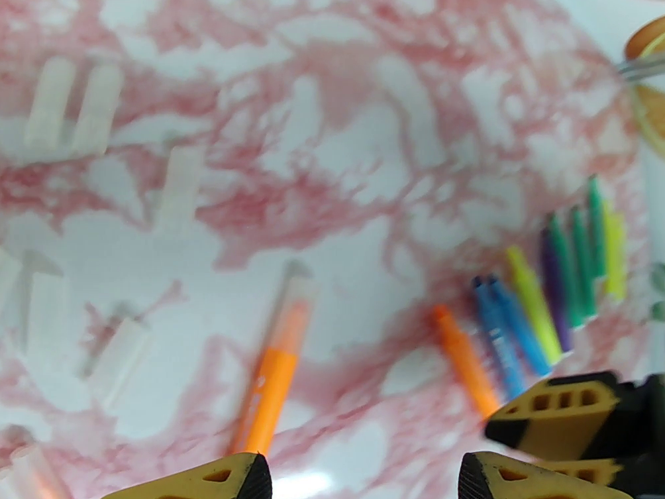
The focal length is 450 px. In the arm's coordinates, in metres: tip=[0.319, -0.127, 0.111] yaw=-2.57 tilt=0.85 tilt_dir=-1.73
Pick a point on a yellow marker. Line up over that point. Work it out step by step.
Yellow marker: pixel (525, 282)
Spot straight below the gripper: (186, 384)
Error right in the image ≈ 0.253 m
Error up in the image ≈ 0.051 m
Image right, in the arm's axes = (cos(yaw), sin(yaw)) = (cos(-2.57), sin(-2.57)) = (-0.841, -0.541)
Image up, in the arm's axes = (-sin(yaw), cos(yaw)) = (0.541, -0.841)
Move = error right × image right + error up × image up = 0.253 × (-0.841, -0.541) + 0.051 × (0.541, -0.841) = (-0.185, -0.180) m
New position = tip + move = (0.319, -0.127) + (-0.185, -0.180) = (0.134, -0.307) m
Length of the move = √((-0.185)² + (-0.180)²) = 0.258 m
Lined up already (within 0.02 m)? 0.258 ≥ 0.02, so no
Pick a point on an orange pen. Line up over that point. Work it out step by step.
Orange pen: pixel (275, 372)
Spot straight below the gripper: (186, 384)
Error right in the image ≈ 0.042 m
Error up in the image ≈ 0.004 m
Image right, in the arm's axes = (cos(yaw), sin(yaw)) = (cos(-2.57), sin(-2.57)) = (-0.841, -0.541)
Image up, in the arm's axes = (-sin(yaw), cos(yaw)) = (0.541, -0.841)
Move = error right × image right + error up × image up = 0.042 × (-0.841, -0.541) + 0.004 × (0.541, -0.841) = (-0.033, -0.026) m
New position = tip + move = (0.319, -0.127) + (-0.033, -0.026) = (0.286, -0.153) m
Length of the move = √((-0.033)² + (-0.026)²) = 0.042 m
Lined up already (within 0.02 m)? 0.042 ≥ 0.02, so no
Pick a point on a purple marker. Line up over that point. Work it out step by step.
Purple marker: pixel (552, 272)
Spot straight below the gripper: (186, 384)
Error right in the image ≈ 0.307 m
Error up in the image ≈ 0.062 m
Image right, in the arm's axes = (cos(yaw), sin(yaw)) = (cos(-2.57), sin(-2.57)) = (-0.841, -0.541)
Image up, in the arm's axes = (-sin(yaw), cos(yaw)) = (0.541, -0.841)
Move = error right × image right + error up × image up = 0.307 × (-0.841, -0.541) + 0.062 × (0.541, -0.841) = (-0.225, -0.218) m
New position = tip + move = (0.319, -0.127) + (-0.225, -0.218) = (0.094, -0.345) m
Length of the move = √((-0.225)² + (-0.218)²) = 0.313 m
Lined up already (within 0.02 m)? 0.313 ≥ 0.02, so no
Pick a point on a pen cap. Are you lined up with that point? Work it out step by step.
Pen cap: pixel (299, 296)
Spot straight below the gripper: (186, 384)
Error right in the image ≈ 0.057 m
Error up in the image ≈ 0.039 m
Image right, in the arm's axes = (cos(yaw), sin(yaw)) = (cos(-2.57), sin(-2.57)) = (-0.841, -0.541)
Image up, in the arm's axes = (-sin(yaw), cos(yaw)) = (0.541, -0.841)
Move = error right × image right + error up × image up = 0.057 × (-0.841, -0.541) + 0.039 × (0.541, -0.841) = (-0.027, -0.064) m
New position = tip + move = (0.319, -0.127) + (-0.027, -0.064) = (0.292, -0.191) m
Length of the move = √((-0.027)² + (-0.064)²) = 0.069 m
Lined up (within 0.02 m)? 0.069 ≥ 0.02, so no
